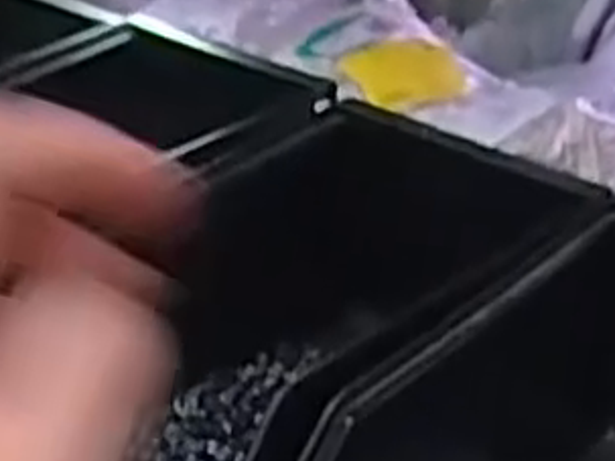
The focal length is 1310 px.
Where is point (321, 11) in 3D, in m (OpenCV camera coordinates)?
(0.010, -0.150, 0.893)

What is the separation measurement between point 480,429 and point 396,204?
138mm

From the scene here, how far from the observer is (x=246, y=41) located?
885 mm

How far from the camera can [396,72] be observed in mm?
783

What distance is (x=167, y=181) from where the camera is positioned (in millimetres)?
248

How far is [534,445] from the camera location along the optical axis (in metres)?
0.577

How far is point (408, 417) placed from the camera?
0.587m

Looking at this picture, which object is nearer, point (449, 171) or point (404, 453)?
point (404, 453)

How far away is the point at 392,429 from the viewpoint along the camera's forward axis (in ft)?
1.926

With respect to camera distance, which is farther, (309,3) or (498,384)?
(309,3)

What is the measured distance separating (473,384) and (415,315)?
0.433 feet

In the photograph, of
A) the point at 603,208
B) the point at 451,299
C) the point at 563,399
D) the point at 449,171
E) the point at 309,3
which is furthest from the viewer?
the point at 309,3

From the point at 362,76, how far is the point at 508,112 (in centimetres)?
9.5

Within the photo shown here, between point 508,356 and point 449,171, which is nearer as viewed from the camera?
point 508,356

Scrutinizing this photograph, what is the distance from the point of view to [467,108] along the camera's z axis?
2.433 feet

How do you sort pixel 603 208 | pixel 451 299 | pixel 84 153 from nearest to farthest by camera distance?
pixel 84 153 < pixel 451 299 < pixel 603 208

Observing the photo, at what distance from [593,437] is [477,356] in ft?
0.203

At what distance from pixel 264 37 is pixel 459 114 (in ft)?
0.665

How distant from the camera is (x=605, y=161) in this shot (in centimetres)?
70.1

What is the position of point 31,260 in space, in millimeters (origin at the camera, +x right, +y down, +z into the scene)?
(-52, 6, 251)

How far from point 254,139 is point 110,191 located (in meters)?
0.391

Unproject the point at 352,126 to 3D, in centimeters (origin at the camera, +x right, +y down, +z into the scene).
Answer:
(2.1, -5.0, 62.3)

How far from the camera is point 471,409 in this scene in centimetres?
58.4
